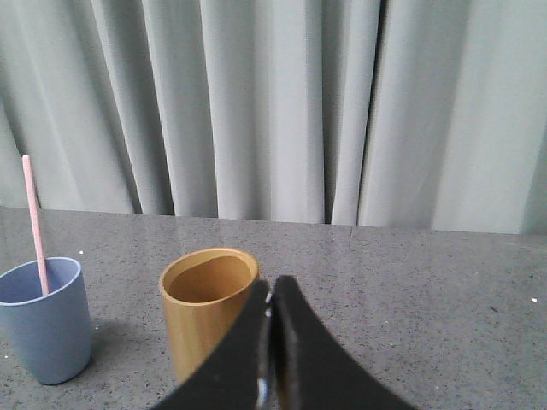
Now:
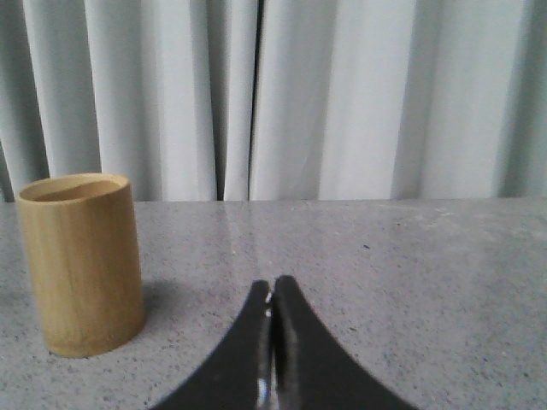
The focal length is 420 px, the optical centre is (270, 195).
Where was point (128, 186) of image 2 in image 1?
[257, 275]
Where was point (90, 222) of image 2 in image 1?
[224, 318]
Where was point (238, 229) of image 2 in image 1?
[348, 267]
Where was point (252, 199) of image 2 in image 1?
[361, 223]
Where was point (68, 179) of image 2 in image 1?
[200, 255]
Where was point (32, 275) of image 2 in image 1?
[173, 355]
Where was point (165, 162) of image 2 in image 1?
[274, 181]
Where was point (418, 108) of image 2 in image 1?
out of view
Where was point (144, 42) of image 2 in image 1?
[259, 64]
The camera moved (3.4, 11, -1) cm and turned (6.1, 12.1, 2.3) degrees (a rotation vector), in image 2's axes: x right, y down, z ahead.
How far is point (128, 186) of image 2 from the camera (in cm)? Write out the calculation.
In image 1: (257, 275)
Lens distortion: small
With the camera's turn undone = (257, 275) rotated by (-6.1, -12.1, -2.3) degrees = (169, 328)
Disparity in y = 328 - 186 = 142 px
Pixels from centre = 328 - 195 = 133 px
Depth = (focal length × move down - pixels from centre × move ahead) / disparity = (420 × 11 - 133 × (-1)) / 142 = (4620 - (-133)) / 142 = 4753 / 142 = 33.5 cm
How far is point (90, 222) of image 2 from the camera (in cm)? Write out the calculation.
In image 1: (224, 318)
Lens distortion: small
With the camera's turn undone = (224, 318) rotated by (-6.1, -12.1, -2.3) degrees = (133, 379)
Disparity in y = 379 - 222 = 157 px
Pixels from centre = 379 - 195 = 184 px
Depth = (focal length × move down - pixels from centre × move ahead) / disparity = (420 × 11 - 184 × (-1)) / 157 = (4620 - (-184)) / 157 = 4804 / 157 = 30.6 cm
